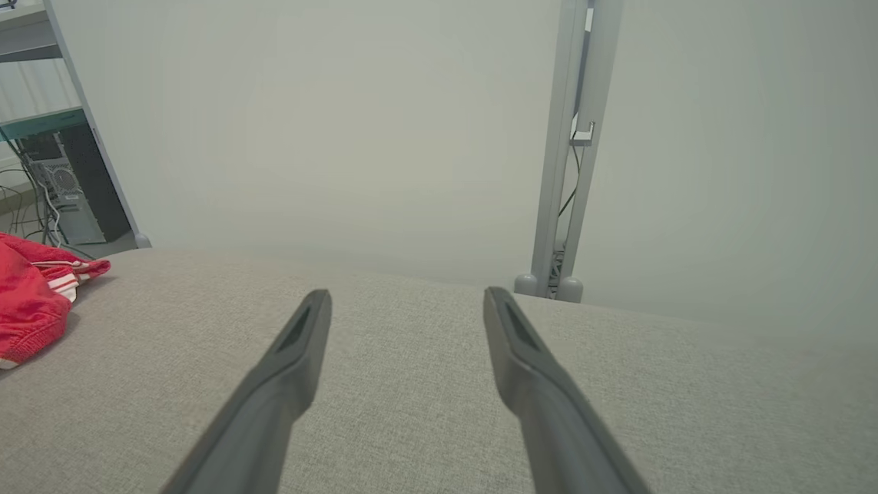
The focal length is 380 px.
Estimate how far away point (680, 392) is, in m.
0.272
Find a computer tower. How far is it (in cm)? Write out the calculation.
Position in the image: (60, 150)
Edges: (52, 132), (97, 242)
Size in the image = √((97 − 52)² + (242 − 132)²) = 119 px
Physical size ≈ 44.7 cm
Distance = focal length × physical size ÷ size in the image = 380 × 44.7 ÷ 119 = 142.7 cm
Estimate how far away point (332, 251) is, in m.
0.800
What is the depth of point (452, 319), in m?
0.367
